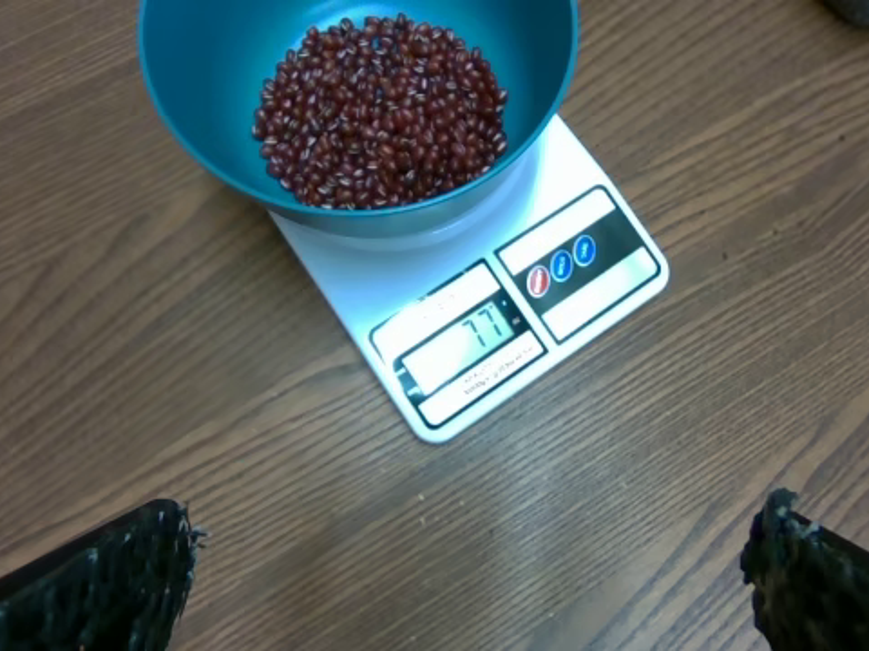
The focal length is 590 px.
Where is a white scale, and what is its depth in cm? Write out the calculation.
Position in the image: (469, 301)
Edges: (350, 335), (600, 169)
Size in the image = √((600 - 350)² + (335 - 169)²) = 300 px
True size ≈ 15.1 cm
Distance from the camera = focal length · true size / size in the image = 590 · 15.1 / 300 = 29.7 cm
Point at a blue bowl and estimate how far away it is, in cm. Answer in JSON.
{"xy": [212, 44], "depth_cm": 25.2}
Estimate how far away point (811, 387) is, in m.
0.30
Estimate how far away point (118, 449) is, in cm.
27.9
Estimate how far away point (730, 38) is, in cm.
35.1
